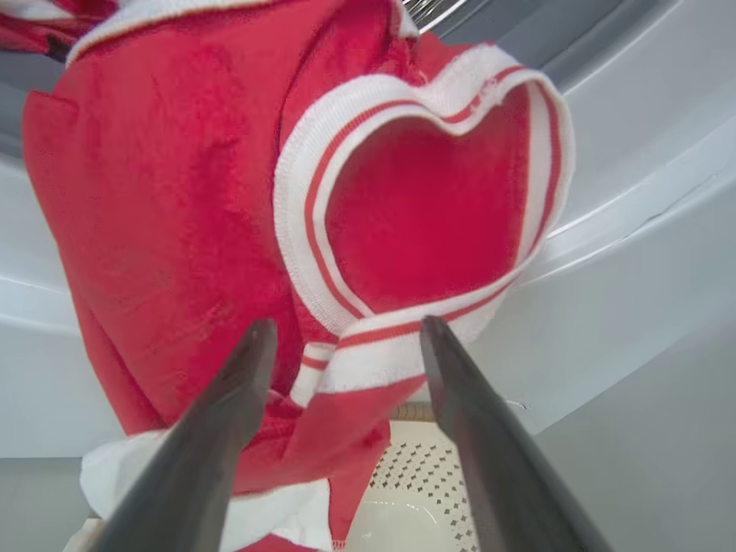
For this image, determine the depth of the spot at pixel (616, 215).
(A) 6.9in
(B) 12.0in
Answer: (A) 6.9in
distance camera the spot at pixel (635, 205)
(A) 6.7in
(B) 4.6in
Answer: (A) 6.7in
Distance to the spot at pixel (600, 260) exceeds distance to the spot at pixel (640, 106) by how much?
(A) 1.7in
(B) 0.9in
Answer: (A) 1.7in
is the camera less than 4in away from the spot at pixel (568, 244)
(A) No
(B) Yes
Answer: (A) No
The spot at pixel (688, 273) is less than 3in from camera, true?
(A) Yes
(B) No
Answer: (B) No
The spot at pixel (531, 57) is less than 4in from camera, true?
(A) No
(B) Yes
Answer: (A) No
